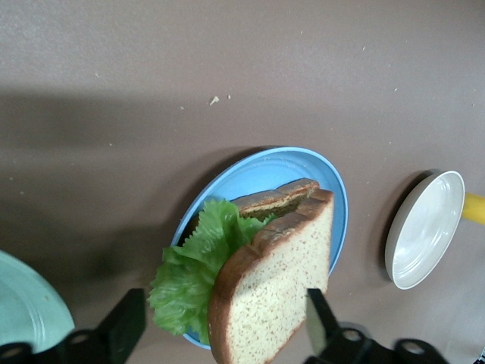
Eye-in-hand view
Q1. would 7.4 cm of forward travel leave the gripper short of the crinkled lettuce leaf at (190, 273)
A1. No

Q2. Looking down from my wrist, is the crinkled lettuce leaf at (190, 273) off to my left?
A2. Yes

